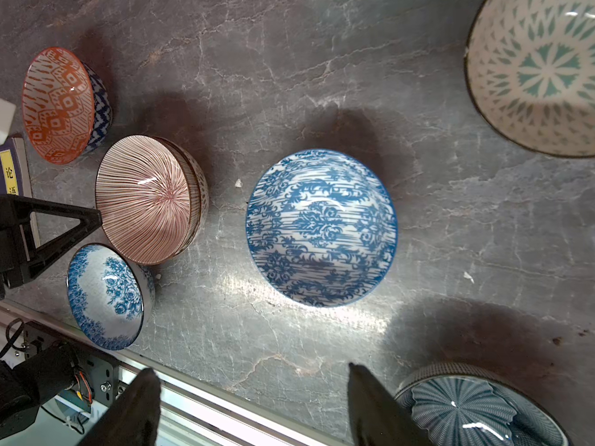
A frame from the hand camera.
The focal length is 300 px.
Say how far point (91,8) is from point (262,419). Give it in m.
=> 0.499 meters
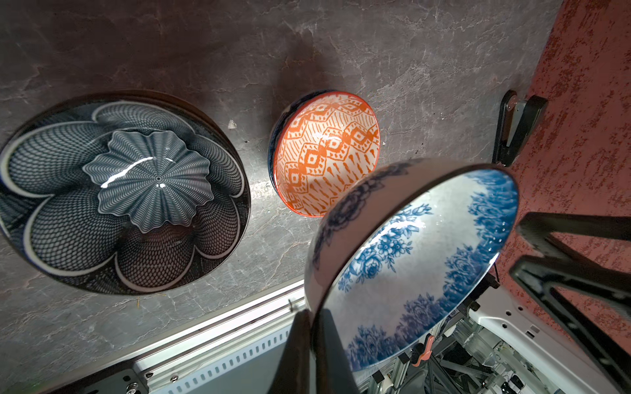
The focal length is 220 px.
Say how far point (193,210) is from point (318,349). Give it in m.
=> 0.145 meters
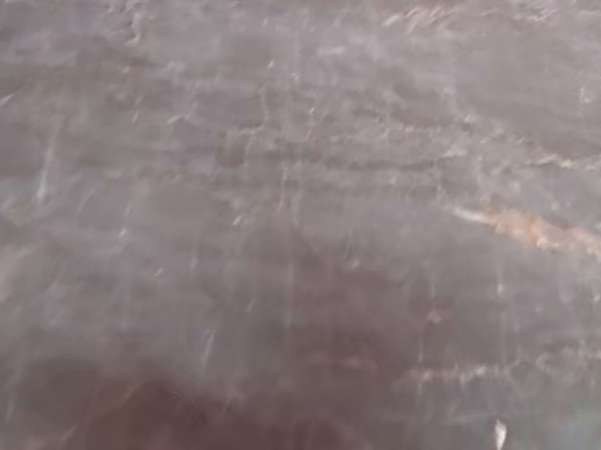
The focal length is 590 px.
Say how far point (144,102) is from point (378,52). Give it in m.
=> 0.089 meters
